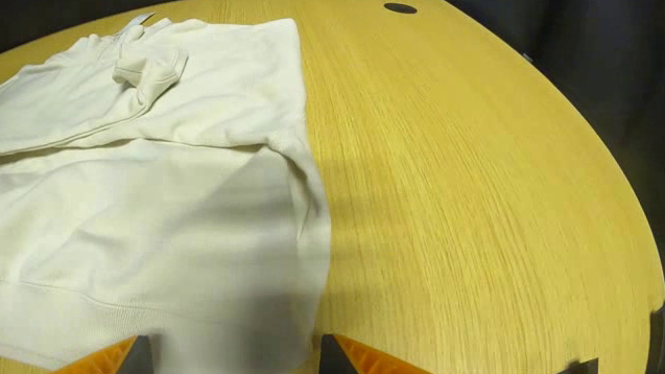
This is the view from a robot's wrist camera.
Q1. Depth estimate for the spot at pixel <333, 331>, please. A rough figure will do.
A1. 160 millimetres.

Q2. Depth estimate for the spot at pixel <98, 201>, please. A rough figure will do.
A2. 191 millimetres.

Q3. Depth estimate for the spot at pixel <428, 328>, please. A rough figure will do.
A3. 166 millimetres.

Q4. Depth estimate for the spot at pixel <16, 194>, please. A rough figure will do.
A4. 178 millimetres.

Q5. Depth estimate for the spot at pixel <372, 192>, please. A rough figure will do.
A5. 225 millimetres.

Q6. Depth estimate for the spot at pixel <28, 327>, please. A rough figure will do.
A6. 120 millimetres.

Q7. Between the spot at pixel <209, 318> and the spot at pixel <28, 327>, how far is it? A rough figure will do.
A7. 119 millimetres.

